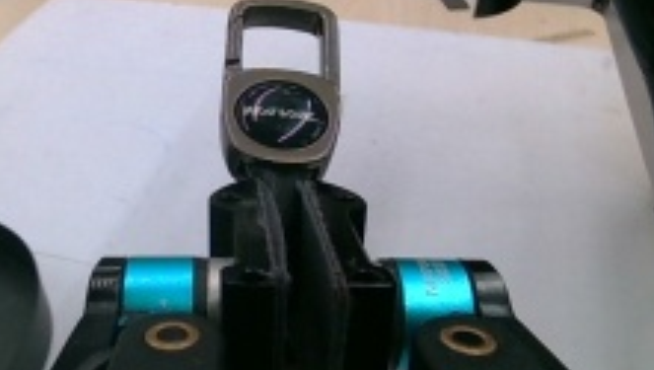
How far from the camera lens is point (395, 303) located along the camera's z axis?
76 mm

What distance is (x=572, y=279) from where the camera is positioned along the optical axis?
0.371m

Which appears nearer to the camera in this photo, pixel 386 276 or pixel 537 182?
pixel 386 276

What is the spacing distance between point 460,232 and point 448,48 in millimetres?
221

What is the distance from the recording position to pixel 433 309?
0.076m

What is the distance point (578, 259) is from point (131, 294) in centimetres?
34.9

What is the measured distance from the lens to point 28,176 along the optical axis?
400mm

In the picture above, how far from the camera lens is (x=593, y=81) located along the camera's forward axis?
1.737 ft

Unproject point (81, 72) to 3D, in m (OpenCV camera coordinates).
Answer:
(-0.199, -0.092, 0.499)

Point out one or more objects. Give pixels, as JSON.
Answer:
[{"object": "fob", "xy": [282, 116]}]

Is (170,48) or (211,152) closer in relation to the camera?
(211,152)

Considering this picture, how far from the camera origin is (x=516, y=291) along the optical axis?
360mm

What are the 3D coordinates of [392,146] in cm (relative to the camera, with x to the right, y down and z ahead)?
(4.2, -2.6, 45.1)

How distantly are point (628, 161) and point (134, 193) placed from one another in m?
0.322

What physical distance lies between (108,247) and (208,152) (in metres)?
0.104

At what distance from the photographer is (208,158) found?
1.400 feet

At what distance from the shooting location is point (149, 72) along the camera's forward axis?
0.504 metres

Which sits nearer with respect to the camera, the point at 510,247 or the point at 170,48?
the point at 510,247
